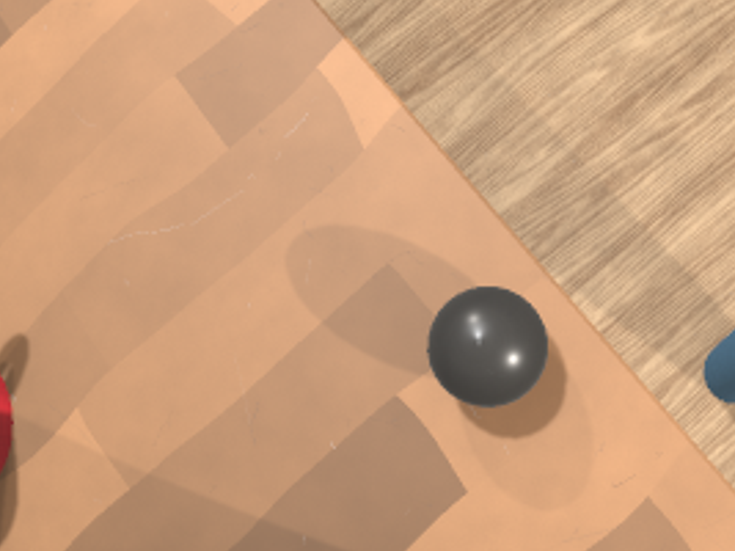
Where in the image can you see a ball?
(488, 345)

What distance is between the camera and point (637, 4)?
4.338 feet

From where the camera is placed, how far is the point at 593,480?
1.329 feet

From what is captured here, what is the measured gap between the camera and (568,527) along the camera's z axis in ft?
1.33

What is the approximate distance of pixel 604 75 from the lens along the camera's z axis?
1316mm
